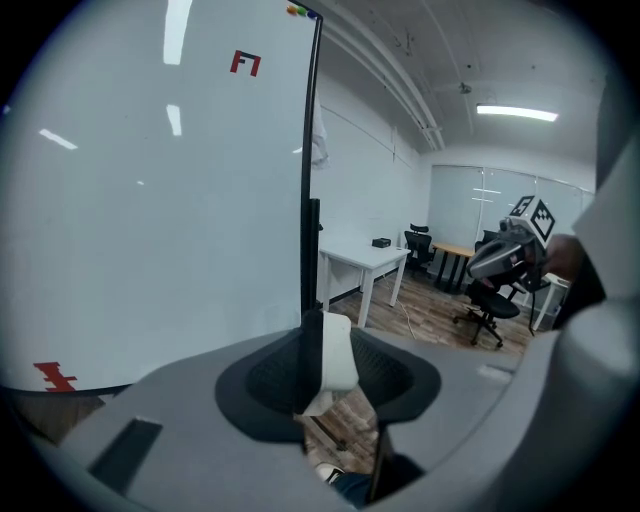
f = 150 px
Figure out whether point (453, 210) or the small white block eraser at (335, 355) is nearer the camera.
The small white block eraser at (335, 355).
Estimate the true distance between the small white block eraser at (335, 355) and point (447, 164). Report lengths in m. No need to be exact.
4.1m.
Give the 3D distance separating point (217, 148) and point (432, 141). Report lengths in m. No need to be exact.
3.8m.
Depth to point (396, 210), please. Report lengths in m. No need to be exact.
2.5m.
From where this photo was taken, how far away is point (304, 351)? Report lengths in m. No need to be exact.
0.1m.
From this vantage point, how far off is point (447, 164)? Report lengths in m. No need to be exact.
2.4m.
